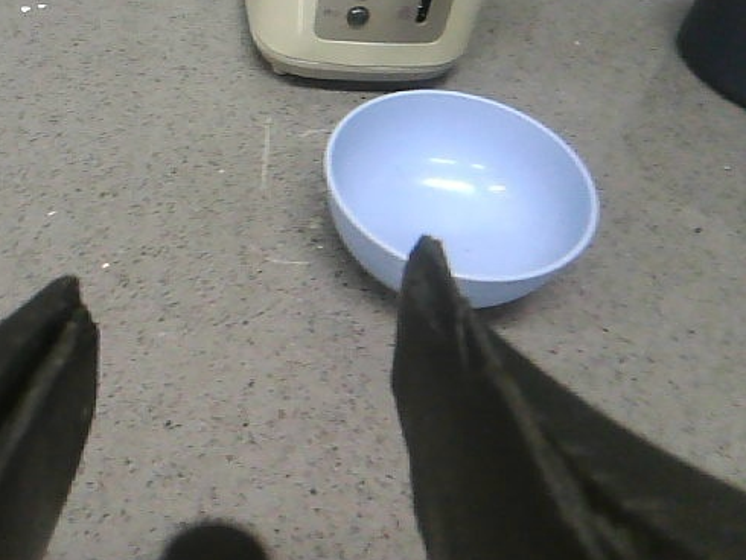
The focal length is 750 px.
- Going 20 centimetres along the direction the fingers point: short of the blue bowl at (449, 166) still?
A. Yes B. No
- A.
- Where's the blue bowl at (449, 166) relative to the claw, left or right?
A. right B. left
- A.
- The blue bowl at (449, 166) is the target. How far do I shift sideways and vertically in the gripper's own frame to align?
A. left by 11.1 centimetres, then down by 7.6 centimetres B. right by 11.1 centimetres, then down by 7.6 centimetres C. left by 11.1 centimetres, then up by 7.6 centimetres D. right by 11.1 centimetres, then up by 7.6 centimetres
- B.
